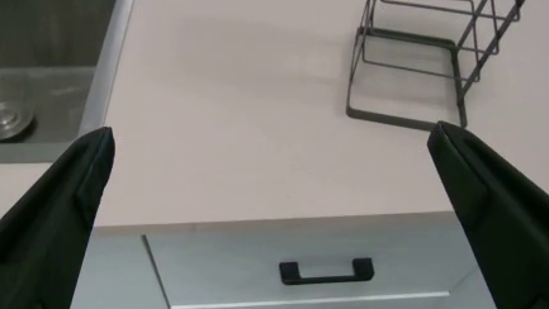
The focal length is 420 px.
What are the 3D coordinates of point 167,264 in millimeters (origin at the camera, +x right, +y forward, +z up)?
(-102, 386, -105)

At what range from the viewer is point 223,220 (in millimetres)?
320

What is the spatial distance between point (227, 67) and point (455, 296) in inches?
16.69

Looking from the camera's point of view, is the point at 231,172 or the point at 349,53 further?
the point at 349,53

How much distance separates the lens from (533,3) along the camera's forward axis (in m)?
0.595

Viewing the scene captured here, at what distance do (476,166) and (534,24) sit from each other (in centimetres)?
55.4

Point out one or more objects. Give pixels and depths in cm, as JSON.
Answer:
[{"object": "rack", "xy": [436, 6], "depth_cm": 56.4}]

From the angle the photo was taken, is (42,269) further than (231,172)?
No

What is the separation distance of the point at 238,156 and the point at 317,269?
6.24 inches

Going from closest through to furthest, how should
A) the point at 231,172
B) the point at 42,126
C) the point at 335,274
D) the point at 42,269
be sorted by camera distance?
1. the point at 42,269
2. the point at 231,172
3. the point at 335,274
4. the point at 42,126

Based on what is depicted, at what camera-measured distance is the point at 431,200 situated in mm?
350

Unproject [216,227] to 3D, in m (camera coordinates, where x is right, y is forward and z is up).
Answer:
(-0.047, 0.323, -0.058)

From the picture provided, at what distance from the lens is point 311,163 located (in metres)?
0.367

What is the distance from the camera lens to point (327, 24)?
517 millimetres

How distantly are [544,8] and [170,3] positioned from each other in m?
0.502

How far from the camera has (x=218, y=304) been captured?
48.8cm

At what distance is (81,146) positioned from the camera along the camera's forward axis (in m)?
0.110

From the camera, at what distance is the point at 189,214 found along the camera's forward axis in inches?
12.66
